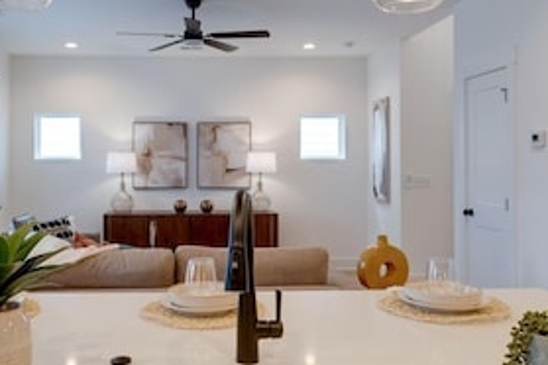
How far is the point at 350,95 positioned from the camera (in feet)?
21.4

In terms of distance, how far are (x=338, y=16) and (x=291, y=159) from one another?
216 centimetres

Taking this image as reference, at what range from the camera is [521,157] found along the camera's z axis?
379 centimetres

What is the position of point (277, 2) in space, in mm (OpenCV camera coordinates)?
(2, -1455, 4130)

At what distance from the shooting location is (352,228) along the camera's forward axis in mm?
6578

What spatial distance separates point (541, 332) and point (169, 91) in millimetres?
5528

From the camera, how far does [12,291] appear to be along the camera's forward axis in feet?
3.12

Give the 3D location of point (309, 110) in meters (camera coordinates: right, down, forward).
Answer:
(0.38, -0.90, 6.42)

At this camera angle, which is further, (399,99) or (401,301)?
(399,99)

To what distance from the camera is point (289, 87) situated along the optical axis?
635 cm

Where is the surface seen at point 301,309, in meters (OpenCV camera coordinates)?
(0.07, 0.37, 1.60)

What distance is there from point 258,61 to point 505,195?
131 inches

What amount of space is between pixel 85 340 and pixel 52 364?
15 cm

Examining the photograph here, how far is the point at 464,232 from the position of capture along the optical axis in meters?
4.46

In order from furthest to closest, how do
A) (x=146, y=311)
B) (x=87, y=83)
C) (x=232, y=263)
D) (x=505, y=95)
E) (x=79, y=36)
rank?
(x=87, y=83)
(x=79, y=36)
(x=505, y=95)
(x=146, y=311)
(x=232, y=263)

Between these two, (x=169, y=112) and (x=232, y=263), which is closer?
(x=232, y=263)

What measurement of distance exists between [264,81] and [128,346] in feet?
17.4

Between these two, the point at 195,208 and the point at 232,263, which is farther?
the point at 195,208

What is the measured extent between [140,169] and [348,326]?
4.90 metres

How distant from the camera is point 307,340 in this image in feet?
4.35

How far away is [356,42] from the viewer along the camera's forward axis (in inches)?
223

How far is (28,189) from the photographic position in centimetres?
582

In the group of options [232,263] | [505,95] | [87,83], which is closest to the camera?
[232,263]
